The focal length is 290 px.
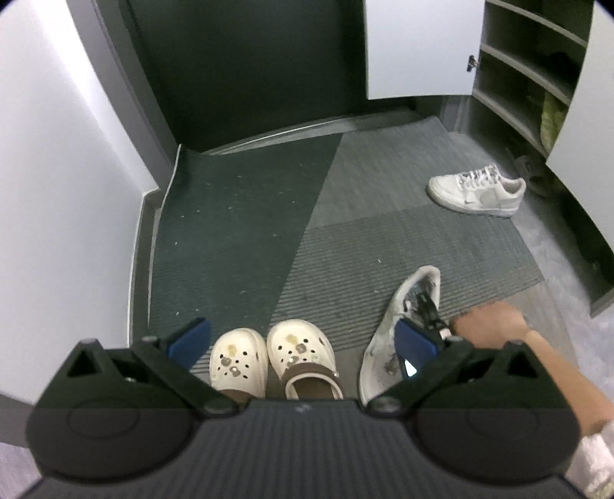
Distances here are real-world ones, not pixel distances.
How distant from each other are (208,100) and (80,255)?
0.617m

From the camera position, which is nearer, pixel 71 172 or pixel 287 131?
pixel 71 172

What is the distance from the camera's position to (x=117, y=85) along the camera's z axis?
48.0 centimetres

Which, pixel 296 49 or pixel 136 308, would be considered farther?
pixel 296 49

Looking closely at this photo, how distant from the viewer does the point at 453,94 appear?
2.349ft

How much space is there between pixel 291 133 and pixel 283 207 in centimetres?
35.0

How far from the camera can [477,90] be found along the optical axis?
27.40 inches

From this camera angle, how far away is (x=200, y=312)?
0.607 metres

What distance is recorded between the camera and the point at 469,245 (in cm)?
61.6

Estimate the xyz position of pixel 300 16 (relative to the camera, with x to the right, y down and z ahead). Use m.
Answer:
(-0.016, -0.708, 0.616)

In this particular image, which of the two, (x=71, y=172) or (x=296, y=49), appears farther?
(x=296, y=49)

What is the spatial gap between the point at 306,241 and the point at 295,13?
0.679m

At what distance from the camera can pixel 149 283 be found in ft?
2.179

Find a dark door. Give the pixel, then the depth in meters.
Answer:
(250,69), 0.728 meters

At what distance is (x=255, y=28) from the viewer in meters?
0.622

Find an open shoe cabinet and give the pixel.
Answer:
(529,77)

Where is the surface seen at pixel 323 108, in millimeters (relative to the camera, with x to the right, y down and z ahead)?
(63, -524, 903)

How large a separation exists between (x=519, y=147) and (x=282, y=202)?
2.838 feet

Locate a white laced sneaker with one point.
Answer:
[388, 326]

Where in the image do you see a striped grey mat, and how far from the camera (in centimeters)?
(383,238), 65.7 centimeters

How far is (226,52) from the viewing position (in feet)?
2.167
